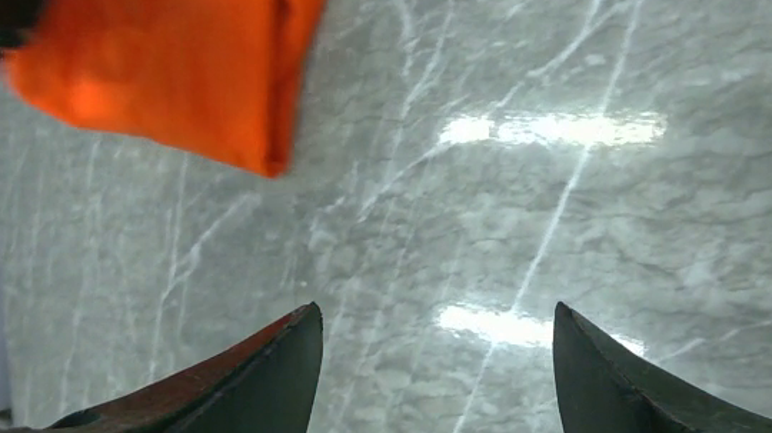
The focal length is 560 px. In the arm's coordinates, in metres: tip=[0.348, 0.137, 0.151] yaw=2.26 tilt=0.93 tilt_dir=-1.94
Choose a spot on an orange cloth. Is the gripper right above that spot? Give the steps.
Orange cloth: at (175, 35)
Going straight down, the gripper lands at: (608, 264)
Error right in the picture ≈ -0.264 m
Error up in the picture ≈ 0.132 m
Picture right, in the arm's axes = (cos(yaw), sin(yaw)) = (cos(2.26), sin(2.26)) = (-0.636, 0.772)
Picture up, in the arm's axes = (-sin(yaw), cos(yaw)) = (-0.772, -0.636)
Move = error right × picture right + error up × picture up = -0.264 × (-0.636, 0.772) + 0.132 × (-0.772, -0.636) = (0.066, -0.288) m
Target = tip + move = (0.348, 0.137) + (0.066, -0.288) = (0.414, -0.151) m
Distance to move = √(0.066² + (-0.288)²) = 0.295 m
Lined up (within 0.02 m)? 0.295 ≥ 0.02, so no
